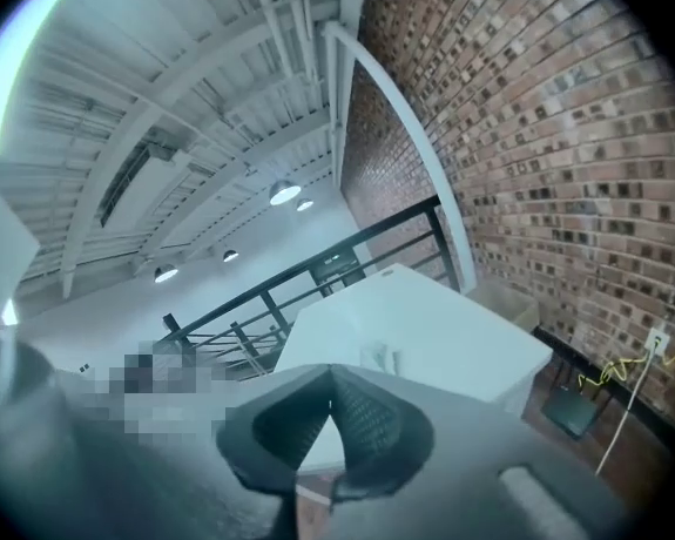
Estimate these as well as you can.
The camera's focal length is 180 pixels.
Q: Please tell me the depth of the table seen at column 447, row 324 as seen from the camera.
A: 370 mm.
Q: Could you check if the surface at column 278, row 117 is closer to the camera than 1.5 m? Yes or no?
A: No.
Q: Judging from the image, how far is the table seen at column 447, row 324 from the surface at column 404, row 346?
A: 115 mm.
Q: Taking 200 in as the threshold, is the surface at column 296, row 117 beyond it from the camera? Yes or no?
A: No.
